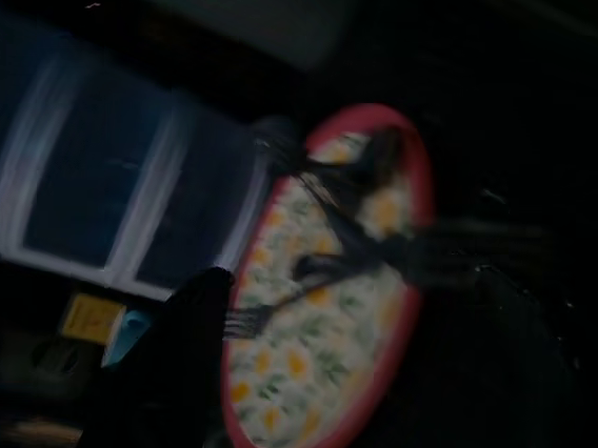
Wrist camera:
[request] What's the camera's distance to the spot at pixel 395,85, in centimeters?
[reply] 25.9 centimeters
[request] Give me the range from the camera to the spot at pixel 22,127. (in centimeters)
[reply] 38.8 centimeters
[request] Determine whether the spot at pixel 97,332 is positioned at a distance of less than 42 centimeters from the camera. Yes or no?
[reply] no
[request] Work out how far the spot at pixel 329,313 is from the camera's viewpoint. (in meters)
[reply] 0.232 meters
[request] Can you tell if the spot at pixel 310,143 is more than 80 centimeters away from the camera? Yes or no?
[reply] no
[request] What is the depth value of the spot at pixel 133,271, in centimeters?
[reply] 43.7 centimeters
